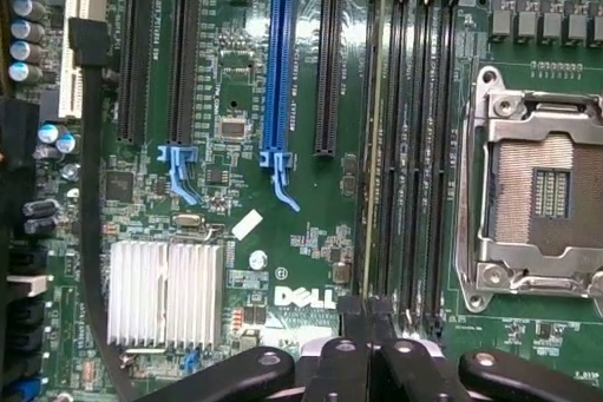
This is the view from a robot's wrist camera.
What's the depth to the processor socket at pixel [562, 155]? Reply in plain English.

Relative to the camera, the processor socket at pixel [562, 155] sits at a depth of 0.192m.

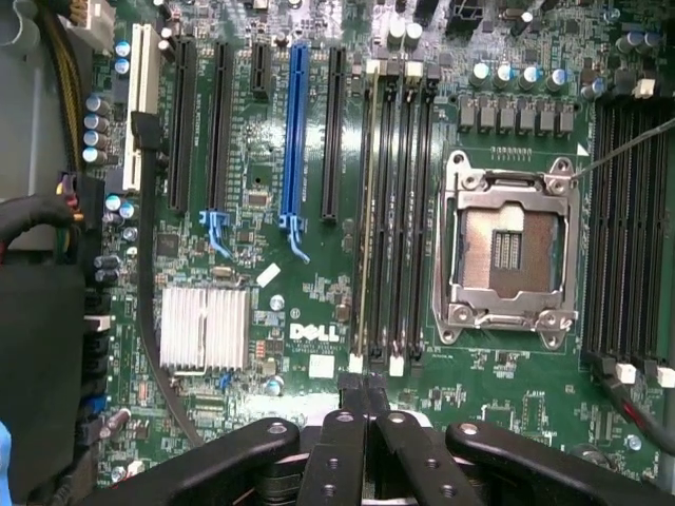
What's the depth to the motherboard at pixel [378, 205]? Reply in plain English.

Relative to the camera, the motherboard at pixel [378, 205] sits at a depth of 0.221m.

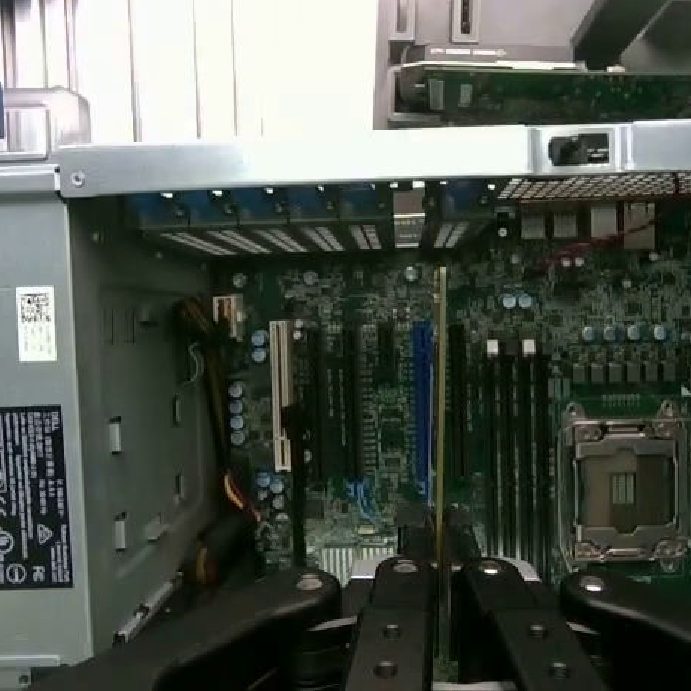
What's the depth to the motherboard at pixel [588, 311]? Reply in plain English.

Relative to the camera, the motherboard at pixel [588, 311] sits at a depth of 0.343m.

